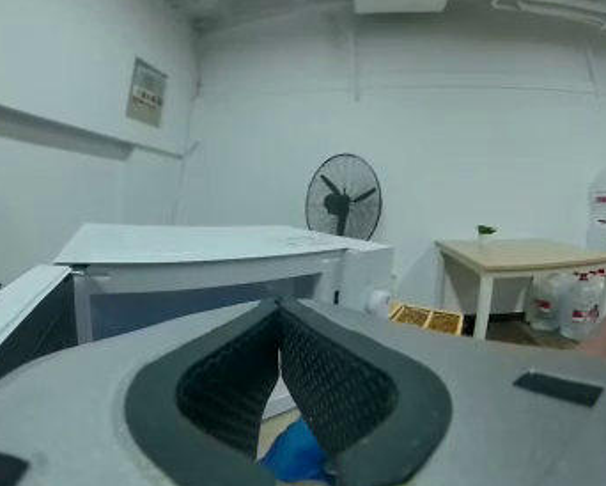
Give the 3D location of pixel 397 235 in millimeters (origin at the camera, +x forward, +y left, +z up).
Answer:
(2376, -835, 50)

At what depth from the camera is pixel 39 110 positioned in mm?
1037

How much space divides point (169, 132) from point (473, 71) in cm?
303.2

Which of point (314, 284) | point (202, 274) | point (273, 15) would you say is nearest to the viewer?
point (202, 274)

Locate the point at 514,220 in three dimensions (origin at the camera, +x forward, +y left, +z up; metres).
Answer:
(2.186, -1.926, 0.095)

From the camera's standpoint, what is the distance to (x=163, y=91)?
205.3cm

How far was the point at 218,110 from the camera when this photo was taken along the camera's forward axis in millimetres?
2444

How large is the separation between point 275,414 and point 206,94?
9.567 ft

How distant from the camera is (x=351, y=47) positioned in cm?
212.3

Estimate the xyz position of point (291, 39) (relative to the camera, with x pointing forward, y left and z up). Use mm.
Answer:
(2203, 69, 2035)

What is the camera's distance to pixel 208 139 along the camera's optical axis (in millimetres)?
2497

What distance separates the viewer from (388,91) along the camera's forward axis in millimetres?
2167

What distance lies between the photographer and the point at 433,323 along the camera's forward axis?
0.58 metres

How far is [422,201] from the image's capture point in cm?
229.4

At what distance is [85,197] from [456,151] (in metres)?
3.10

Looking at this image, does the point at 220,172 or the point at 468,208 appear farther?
the point at 220,172

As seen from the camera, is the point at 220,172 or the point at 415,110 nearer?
the point at 415,110

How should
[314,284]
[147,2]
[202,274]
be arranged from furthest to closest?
[147,2] → [314,284] → [202,274]

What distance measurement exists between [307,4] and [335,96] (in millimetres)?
1066

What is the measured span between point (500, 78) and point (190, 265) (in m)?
3.02

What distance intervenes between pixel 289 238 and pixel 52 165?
6.297 feet

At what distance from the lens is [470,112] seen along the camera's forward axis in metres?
2.08

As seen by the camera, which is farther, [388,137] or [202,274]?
[388,137]
